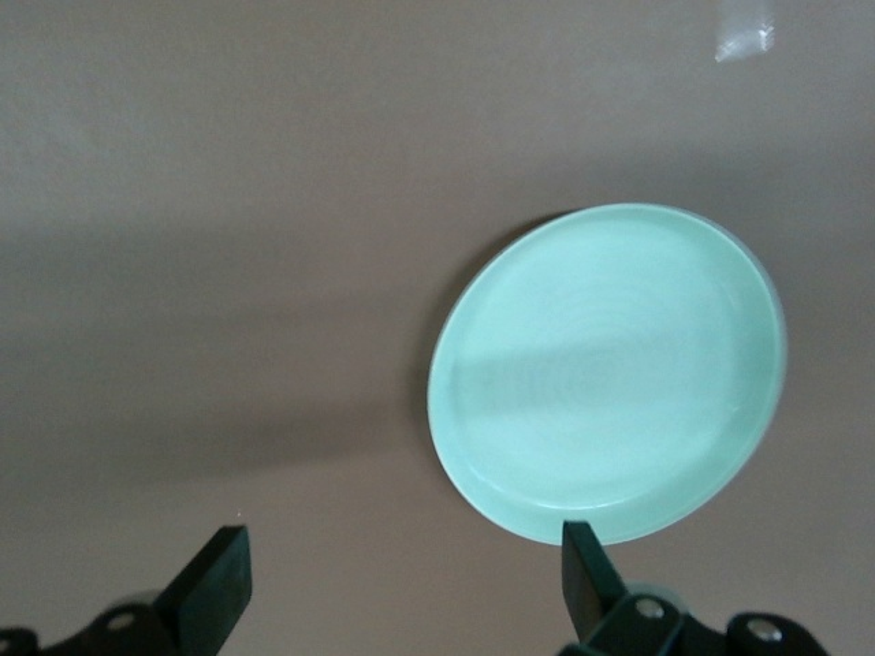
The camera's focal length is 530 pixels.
is the pale mint-green plate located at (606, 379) more right than the gripper fingers
(Y/N)
Y
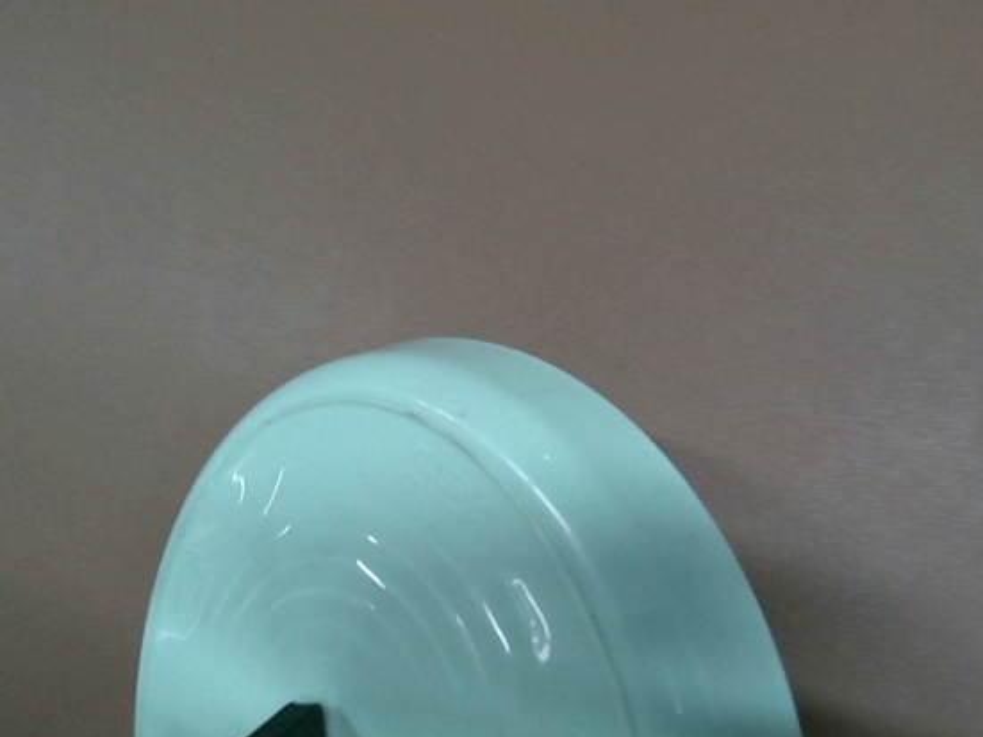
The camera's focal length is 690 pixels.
is the pale mint-green plate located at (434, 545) more right than the gripper fingers
(Y/N)
N
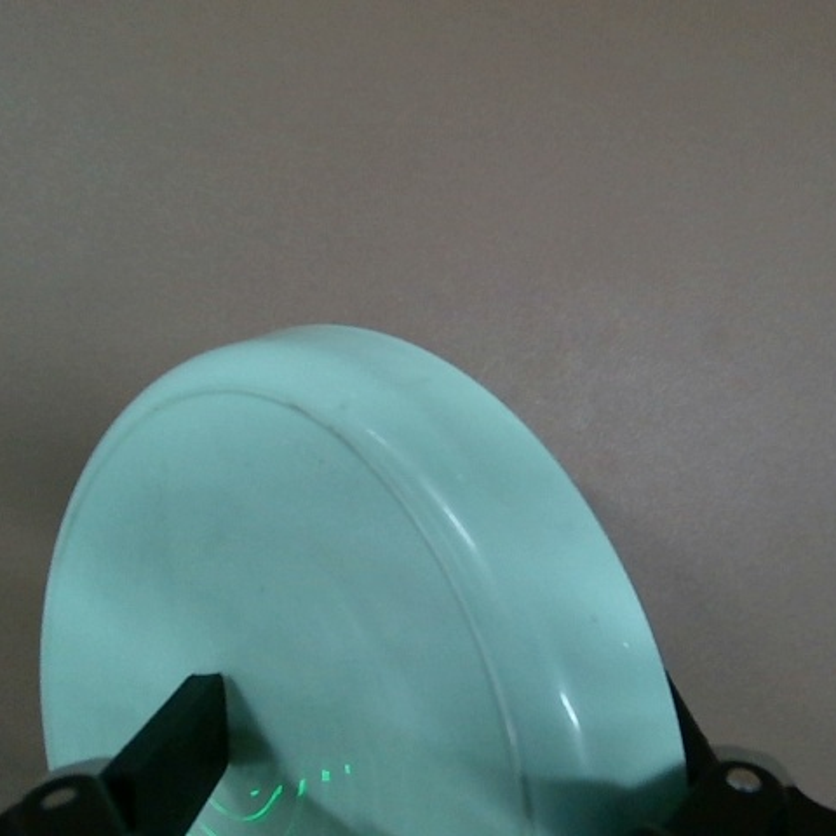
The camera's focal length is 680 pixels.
is the pale mint-green plate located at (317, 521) more right than the gripper fingers
(Y/N)
N
